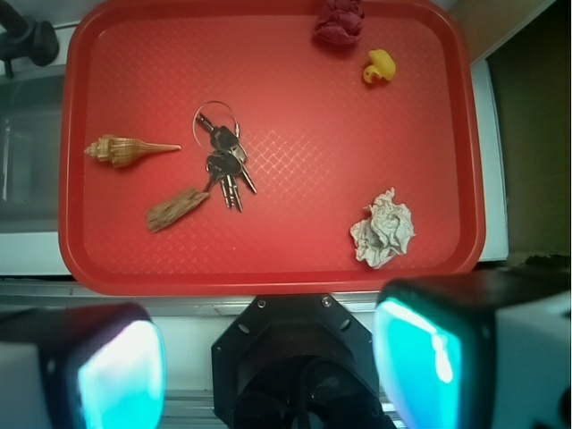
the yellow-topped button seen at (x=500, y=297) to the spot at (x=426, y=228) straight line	yellow-topped button not found
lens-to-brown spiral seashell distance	27.2 centimetres
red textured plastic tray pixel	(x=295, y=258)
